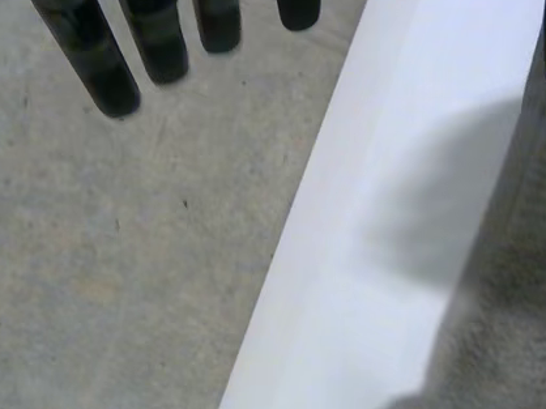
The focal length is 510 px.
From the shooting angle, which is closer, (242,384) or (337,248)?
(337,248)

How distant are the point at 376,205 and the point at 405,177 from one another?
0.104 feet

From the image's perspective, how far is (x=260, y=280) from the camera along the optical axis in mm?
521

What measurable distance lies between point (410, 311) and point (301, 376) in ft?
0.41

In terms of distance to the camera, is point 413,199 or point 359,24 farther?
point 359,24

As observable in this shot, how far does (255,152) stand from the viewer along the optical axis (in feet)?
1.69

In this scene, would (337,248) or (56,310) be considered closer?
(337,248)

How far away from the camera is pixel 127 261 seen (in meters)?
0.50

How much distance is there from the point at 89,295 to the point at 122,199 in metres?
0.10

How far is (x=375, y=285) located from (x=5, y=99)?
0.38 metres

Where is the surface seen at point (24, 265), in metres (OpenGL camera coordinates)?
(-0.224, -0.056, -0.479)

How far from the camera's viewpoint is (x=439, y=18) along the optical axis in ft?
1.01

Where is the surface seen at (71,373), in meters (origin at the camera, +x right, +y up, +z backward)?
(-0.188, -0.158, -0.489)

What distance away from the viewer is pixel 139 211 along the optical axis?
496 mm

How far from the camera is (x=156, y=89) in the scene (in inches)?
19.51

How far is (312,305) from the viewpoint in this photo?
0.35 m

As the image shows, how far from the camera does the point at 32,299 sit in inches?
18.94
